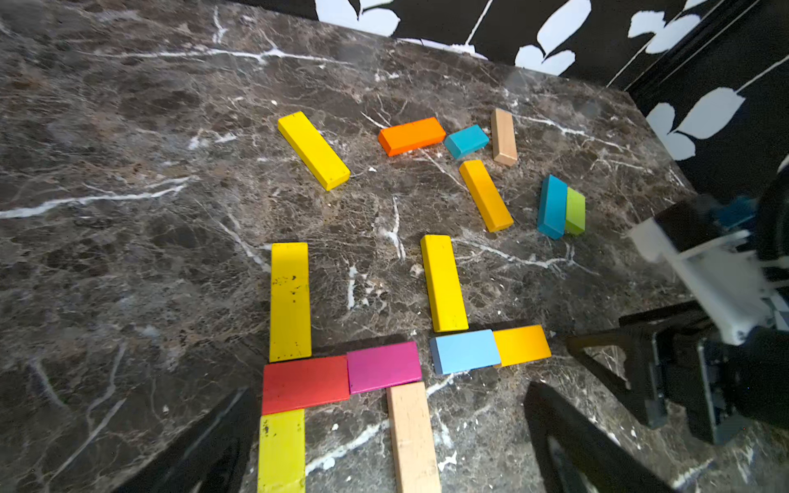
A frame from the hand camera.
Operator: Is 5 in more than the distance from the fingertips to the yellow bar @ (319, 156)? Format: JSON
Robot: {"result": false}
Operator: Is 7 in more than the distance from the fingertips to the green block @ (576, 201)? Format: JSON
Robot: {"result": false}
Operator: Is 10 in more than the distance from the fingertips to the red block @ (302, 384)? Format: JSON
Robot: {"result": true}
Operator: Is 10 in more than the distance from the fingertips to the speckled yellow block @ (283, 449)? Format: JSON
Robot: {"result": true}
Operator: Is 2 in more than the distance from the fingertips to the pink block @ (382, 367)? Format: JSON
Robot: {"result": false}
